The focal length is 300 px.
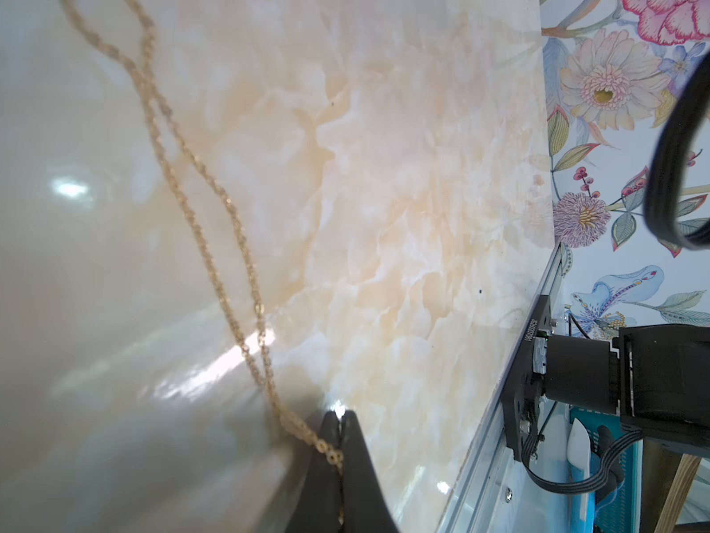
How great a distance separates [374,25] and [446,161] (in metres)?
0.077

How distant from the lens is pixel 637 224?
19.45 inches

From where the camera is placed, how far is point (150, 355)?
60 millimetres

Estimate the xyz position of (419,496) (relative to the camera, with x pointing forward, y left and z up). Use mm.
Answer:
(148, -30, -103)

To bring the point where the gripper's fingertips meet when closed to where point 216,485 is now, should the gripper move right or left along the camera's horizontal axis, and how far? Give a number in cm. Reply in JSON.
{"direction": "left", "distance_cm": 2.8}

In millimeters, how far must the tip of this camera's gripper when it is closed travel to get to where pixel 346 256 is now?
53

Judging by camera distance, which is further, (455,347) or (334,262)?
(455,347)

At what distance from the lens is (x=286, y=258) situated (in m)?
0.086

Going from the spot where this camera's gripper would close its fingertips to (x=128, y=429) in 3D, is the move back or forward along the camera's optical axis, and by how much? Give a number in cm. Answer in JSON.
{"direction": "back", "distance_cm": 3.9}

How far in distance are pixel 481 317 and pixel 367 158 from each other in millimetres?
152

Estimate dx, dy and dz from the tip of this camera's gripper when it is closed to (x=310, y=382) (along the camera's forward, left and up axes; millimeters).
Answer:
(-3, 10, 15)

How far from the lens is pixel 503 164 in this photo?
0.865ft

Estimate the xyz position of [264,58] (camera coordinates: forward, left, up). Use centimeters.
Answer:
(8.0, 2.5, 5.3)

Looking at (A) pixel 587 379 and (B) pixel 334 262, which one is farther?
(A) pixel 587 379

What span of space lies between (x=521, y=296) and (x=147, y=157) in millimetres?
333

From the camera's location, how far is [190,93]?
6.5cm

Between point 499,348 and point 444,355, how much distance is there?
0.108m

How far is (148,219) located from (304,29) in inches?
2.86

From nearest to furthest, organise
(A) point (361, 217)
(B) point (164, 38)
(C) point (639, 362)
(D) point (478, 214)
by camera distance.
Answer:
(B) point (164, 38) → (A) point (361, 217) → (D) point (478, 214) → (C) point (639, 362)

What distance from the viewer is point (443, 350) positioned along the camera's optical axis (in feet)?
0.554

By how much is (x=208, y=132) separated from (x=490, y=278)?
0.220m

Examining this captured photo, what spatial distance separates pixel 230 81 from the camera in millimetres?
72

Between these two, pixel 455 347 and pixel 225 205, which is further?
pixel 455 347

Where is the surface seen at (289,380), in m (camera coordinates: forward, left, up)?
(0.087, 0.019, -0.031)

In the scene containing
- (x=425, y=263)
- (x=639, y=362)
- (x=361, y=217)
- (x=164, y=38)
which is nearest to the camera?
(x=164, y=38)

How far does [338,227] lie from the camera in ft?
0.337

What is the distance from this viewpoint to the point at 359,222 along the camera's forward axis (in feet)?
0.367
